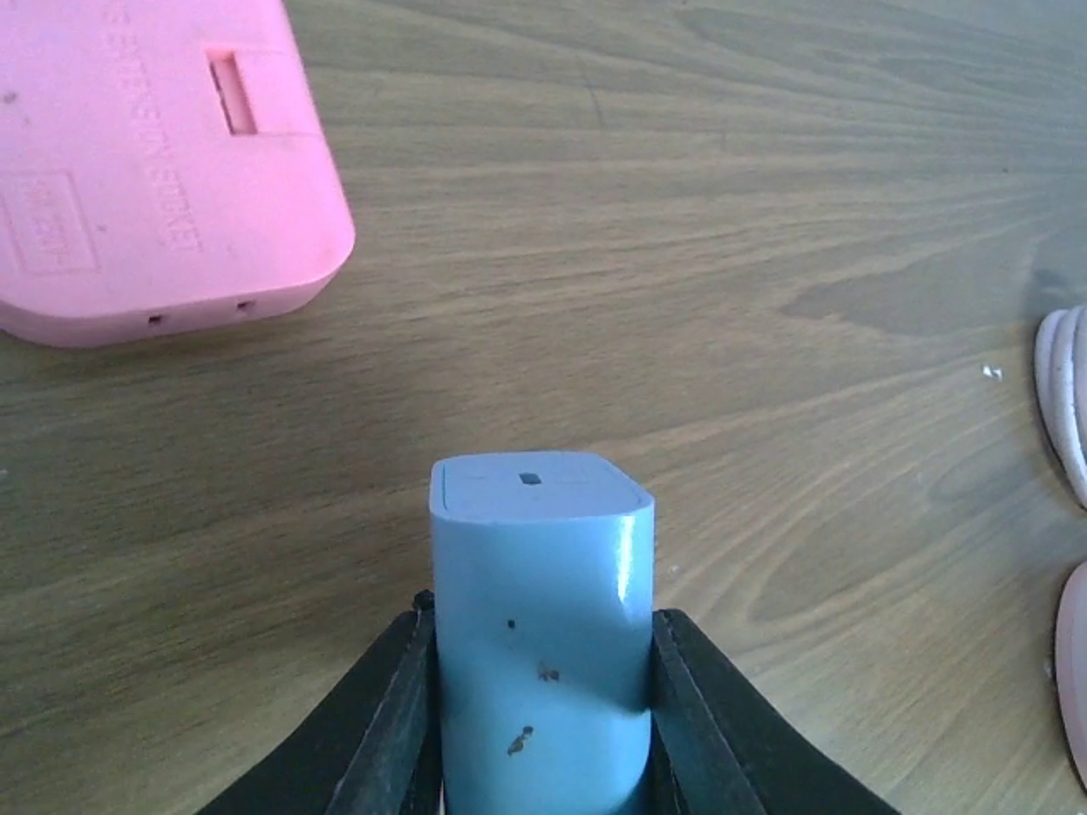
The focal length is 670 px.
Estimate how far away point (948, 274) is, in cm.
25.9
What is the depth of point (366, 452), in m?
0.12
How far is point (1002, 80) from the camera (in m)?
0.33
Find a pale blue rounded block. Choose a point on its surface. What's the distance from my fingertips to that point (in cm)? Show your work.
Where the fingertips would meet: at (546, 653), depth: about 9.5 cm
Pale blue rounded block: at (540, 533), depth: about 7.3 cm
Ahead = object depth - fingertip depth = 7.3 - 9.5 = -2.2 cm
Right of the fingertips: about -0.1 cm
Down from the fingertips: about -2.1 cm
Straight-line distance = sqrt(ahead^2 + right^2 + down^2) = sqrt((-2.2)^2 + (-0.1)^2 + (-2.1)^2) = 3.0 cm
